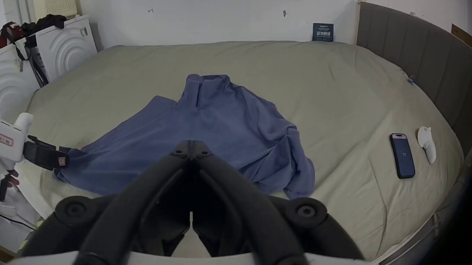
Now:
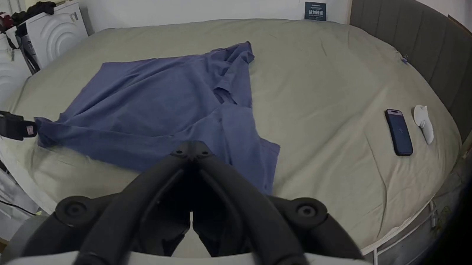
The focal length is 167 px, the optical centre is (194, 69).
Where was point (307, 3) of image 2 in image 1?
[315, 24]
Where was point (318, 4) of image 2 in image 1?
[326, 25]
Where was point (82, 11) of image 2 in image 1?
[92, 26]
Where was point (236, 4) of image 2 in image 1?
[245, 25]
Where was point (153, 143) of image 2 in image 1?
hidden
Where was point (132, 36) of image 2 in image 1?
[141, 55]
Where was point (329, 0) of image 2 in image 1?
[336, 21]
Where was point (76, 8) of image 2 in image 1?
[86, 23]
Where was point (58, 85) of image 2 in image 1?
[67, 102]
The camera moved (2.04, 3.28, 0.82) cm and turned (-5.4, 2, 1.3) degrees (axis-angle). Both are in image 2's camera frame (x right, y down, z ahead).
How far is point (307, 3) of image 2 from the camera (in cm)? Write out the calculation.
Match in image 1: (315, 24)
Lens distortion: too large to triangulate
Depth ≈ 93.4 cm
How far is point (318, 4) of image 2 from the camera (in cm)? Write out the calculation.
Match in image 1: (326, 25)
Lens distortion: too large to triangulate
Depth ≈ 91.2 cm
